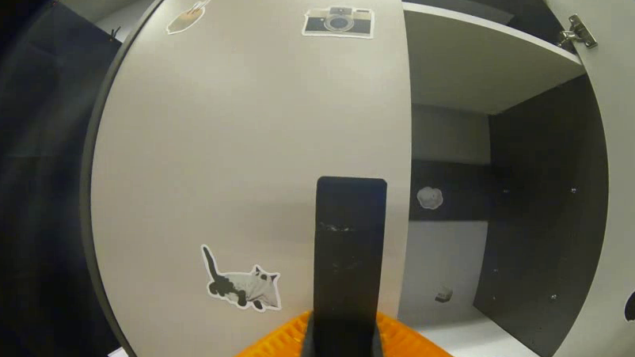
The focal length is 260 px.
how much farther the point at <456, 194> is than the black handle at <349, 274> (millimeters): 322
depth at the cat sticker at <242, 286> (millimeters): 151
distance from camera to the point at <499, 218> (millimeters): 372
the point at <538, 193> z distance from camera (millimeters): 269
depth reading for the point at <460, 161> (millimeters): 436
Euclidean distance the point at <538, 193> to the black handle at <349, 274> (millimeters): 349
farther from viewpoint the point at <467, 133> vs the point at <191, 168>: point at <467, 133>
